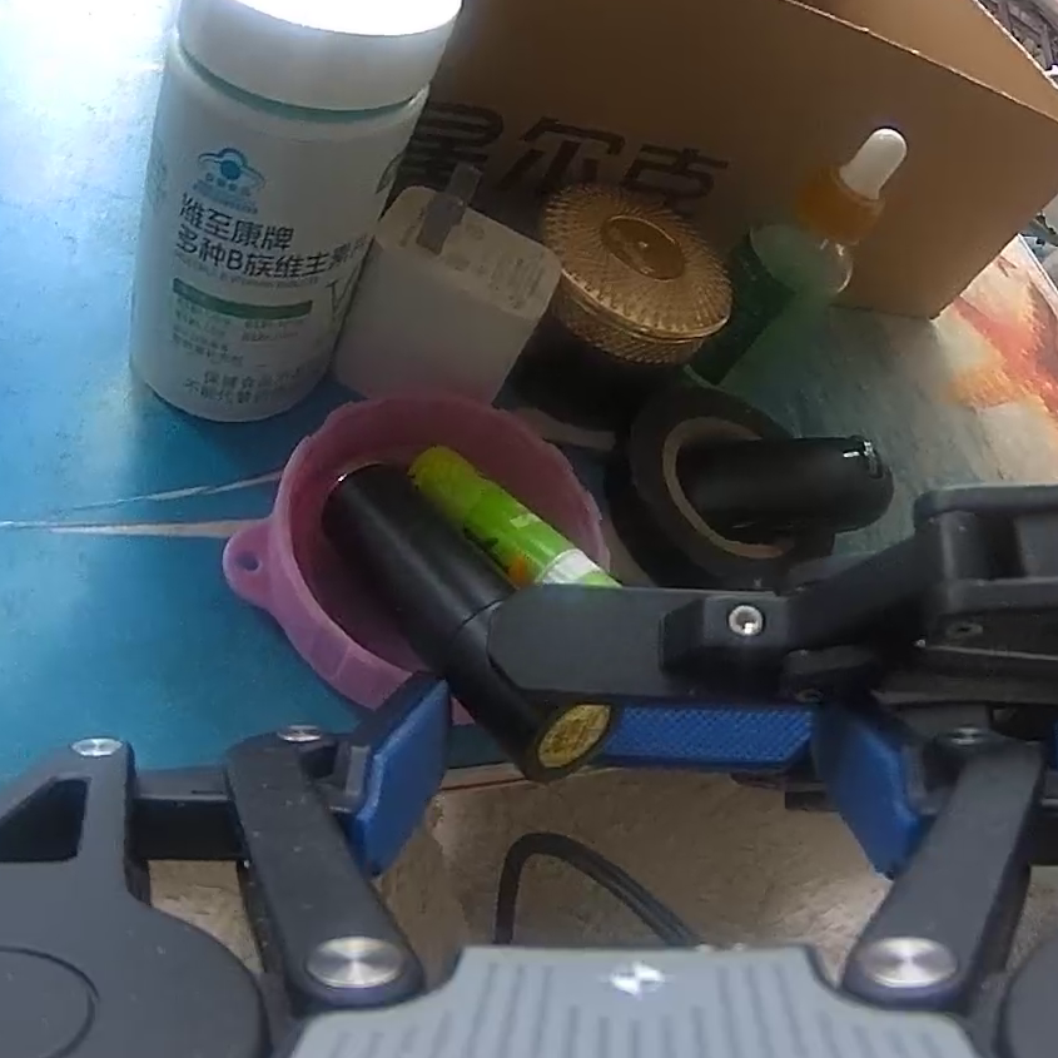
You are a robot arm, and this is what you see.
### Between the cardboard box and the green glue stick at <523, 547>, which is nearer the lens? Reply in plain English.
It looks like the green glue stick is nearer.

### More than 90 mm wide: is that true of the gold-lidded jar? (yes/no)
no

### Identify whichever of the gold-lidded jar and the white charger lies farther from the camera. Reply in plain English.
the gold-lidded jar

